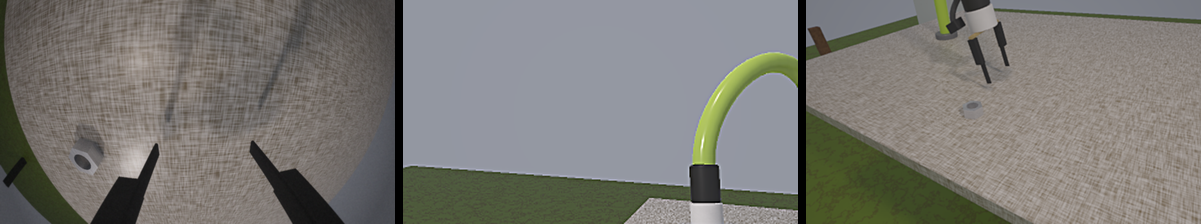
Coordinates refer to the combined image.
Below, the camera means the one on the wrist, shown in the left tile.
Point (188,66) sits 124 mm from the camera.
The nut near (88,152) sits 128 mm from the camera.
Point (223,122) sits 153 mm from the camera.
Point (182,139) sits 156 mm from the camera.
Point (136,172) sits 171 mm from the camera.
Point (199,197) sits 208 mm from the camera.
